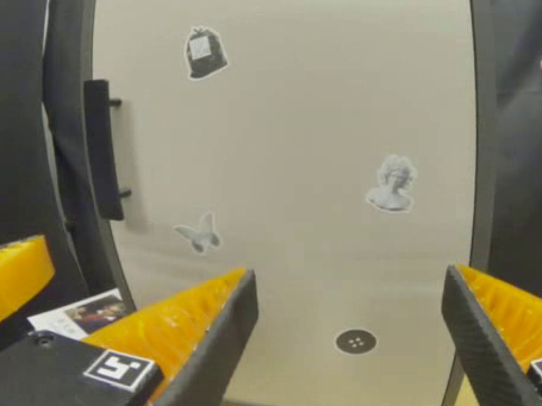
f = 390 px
* **the point at (319, 263) depth from viewpoint:** 29.7 cm
* **the handle at pixel (99, 147) ↔ the point at (319, 244) distance:** 20.6 cm
* **deeper object, the point at (319, 244) vs the point at (490, 152):** the point at (319, 244)
* **proximity winner the handle at pixel (99, 147) vs the point at (222, 305):** the point at (222, 305)
* **closer to viewer the point at (528, 19) vs the point at (282, 24):** the point at (282, 24)
* **estimated 3D distance, the point at (178, 127) to the point at (282, 24):** 12.6 cm
